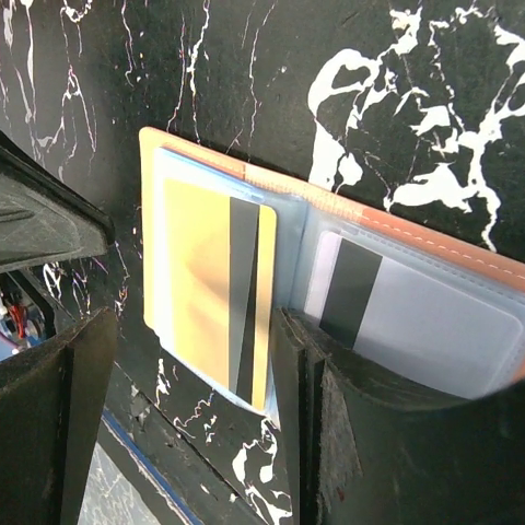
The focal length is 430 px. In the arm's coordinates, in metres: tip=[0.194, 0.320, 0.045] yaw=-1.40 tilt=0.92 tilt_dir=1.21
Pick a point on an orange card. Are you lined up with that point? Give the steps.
Orange card: at (199, 284)
Where the gripper would land if lowered vertically: (230, 297)
Error right in the image ≈ -0.016 m
Error up in the image ≈ -0.001 m
Image right, in the arm's axes = (cos(yaw), sin(yaw)) = (cos(-1.40), sin(-1.40)) = (0.170, -0.985)
Image up, in the arm's axes = (-sin(yaw), cos(yaw)) = (0.985, 0.170)
Move = error right × image right + error up × image up = -0.016 × (0.170, -0.985) + (-0.001) × (0.985, 0.170) = (-0.004, 0.016) m
Goal = tip + move = (0.194, 0.320) + (-0.004, 0.016) = (0.190, 0.336) m
Length of the move = √((-0.004)² + 0.016²) = 0.016 m
Lined up (within 0.02 m)? 0.016 < 0.02, so yes
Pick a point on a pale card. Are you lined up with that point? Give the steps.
Pale card: at (423, 322)
Where the gripper would land if lowered vertically: (230, 297)
Error right in the image ≈ 0.066 m
Error up in the image ≈ 0.020 m (measured parallel to the ground, though from here the point appears below the landing spot)
Image right, in the arm's axes = (cos(yaw), sin(yaw)) = (cos(-1.40), sin(-1.40)) = (0.170, -0.985)
Image up, in the arm's axes = (-sin(yaw), cos(yaw)) = (0.985, 0.170)
Move = error right × image right + error up × image up = 0.066 × (0.170, -0.985) + 0.020 × (0.985, 0.170) = (0.031, -0.062) m
Goal = tip + move = (0.194, 0.320) + (0.031, -0.062) = (0.225, 0.258) m
Length of the move = √(0.031² + (-0.062)²) = 0.069 m
Lined up (within 0.02 m)? 0.069 ≥ 0.02, so no
